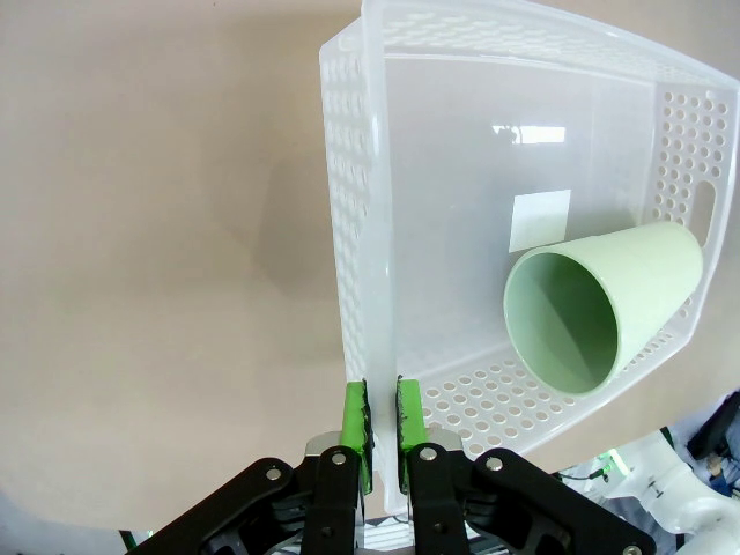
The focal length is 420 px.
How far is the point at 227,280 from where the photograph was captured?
242 mm

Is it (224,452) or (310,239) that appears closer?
(310,239)

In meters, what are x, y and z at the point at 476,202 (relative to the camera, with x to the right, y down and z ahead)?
(0.058, -0.043, 0.220)

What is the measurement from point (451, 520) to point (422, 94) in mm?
174

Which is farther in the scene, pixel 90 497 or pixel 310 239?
pixel 90 497

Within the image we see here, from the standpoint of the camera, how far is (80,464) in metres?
0.284

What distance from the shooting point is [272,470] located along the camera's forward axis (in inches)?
3.77

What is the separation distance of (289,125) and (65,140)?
0.431 feet

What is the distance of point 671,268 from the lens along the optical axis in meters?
0.210

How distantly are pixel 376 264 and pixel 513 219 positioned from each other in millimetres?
144

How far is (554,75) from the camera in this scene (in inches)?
7.97

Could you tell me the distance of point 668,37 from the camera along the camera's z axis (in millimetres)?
221

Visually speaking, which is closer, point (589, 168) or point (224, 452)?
point (589, 168)

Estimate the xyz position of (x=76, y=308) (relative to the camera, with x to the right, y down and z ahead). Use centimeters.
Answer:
(-19.1, 1.6, 22.6)

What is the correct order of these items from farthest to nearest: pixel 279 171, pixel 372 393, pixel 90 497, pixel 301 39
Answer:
1. pixel 90 497
2. pixel 279 171
3. pixel 301 39
4. pixel 372 393

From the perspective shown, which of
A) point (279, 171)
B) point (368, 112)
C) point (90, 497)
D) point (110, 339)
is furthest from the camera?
point (90, 497)

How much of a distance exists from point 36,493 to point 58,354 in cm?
21.3

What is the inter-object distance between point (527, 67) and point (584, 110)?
0.179ft

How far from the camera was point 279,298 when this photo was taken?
0.255 meters

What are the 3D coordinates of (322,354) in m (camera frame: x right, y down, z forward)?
(-0.032, 0.048, 0.279)

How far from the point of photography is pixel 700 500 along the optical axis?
50.8cm

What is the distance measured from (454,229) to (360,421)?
13.2cm

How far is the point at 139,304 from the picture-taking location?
23.5 cm
